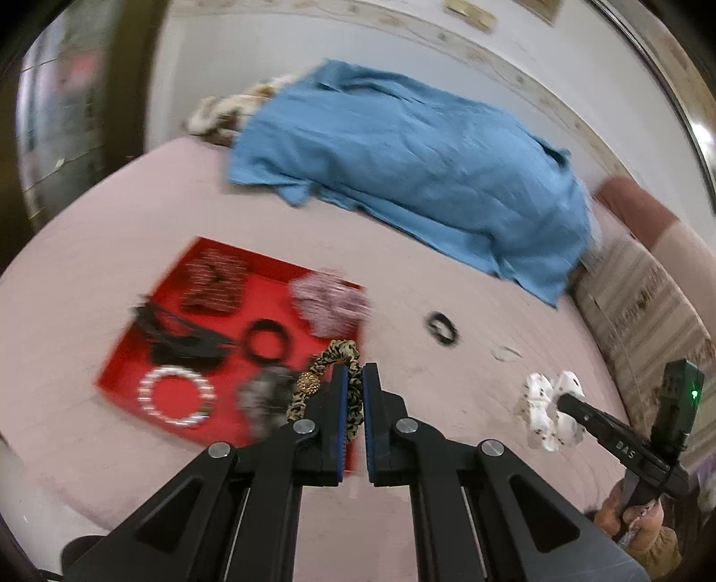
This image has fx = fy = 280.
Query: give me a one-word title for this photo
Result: scrunchies
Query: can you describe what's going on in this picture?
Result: a dark gripper is holding a leopard-print scrunchie above a pale pink surface that looks like a bed. nearby there are more hair ties and scrunchies, some of them in a red tray, with a crumpled blue cloth further back. on the right, a hand is holding another gripper near a white scrunchie.
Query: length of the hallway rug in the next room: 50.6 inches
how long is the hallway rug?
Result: the hallway rug is 50.6 inches long.
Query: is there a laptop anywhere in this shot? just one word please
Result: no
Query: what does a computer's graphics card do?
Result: it handles the work of drawing images and video so they can be shown on a screen.
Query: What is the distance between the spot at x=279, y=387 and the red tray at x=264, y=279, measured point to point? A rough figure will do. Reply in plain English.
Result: That's roughly 0.18 metres.
